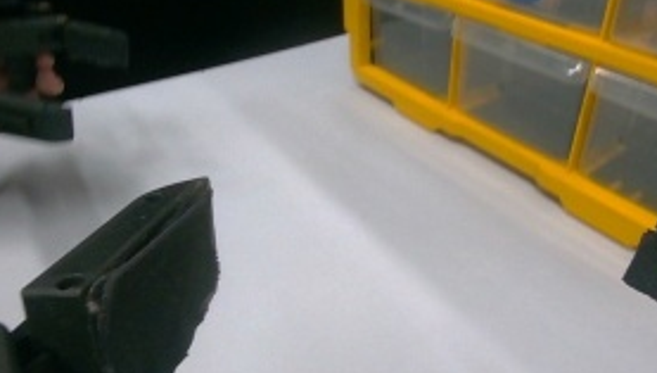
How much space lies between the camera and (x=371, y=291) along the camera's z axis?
307 mm

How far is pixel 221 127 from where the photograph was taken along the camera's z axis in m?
0.480

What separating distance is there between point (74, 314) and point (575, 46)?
0.319 metres

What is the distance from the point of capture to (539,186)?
0.378 m

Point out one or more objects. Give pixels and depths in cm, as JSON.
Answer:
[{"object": "cabinet", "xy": [591, 46], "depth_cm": 29.6}]

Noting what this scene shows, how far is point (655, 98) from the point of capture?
27.1 centimetres

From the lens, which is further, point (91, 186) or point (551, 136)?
point (91, 186)

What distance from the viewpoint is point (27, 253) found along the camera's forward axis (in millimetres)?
358

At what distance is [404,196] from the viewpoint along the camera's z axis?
0.380 metres

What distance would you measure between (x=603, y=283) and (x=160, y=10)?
2.474ft

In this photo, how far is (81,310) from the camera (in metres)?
0.064

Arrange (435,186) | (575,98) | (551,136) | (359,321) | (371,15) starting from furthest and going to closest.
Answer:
(371,15) > (435,186) > (551,136) > (575,98) > (359,321)

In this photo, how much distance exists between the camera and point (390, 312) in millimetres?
294

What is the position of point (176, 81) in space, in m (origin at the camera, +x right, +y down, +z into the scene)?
(-0.159, -0.111, 0.564)

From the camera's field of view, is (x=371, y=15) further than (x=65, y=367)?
Yes

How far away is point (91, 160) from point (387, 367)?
0.312m

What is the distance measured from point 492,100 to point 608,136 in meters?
0.100

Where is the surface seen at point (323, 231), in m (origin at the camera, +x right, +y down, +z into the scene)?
(-0.002, 0.030, 0.354)
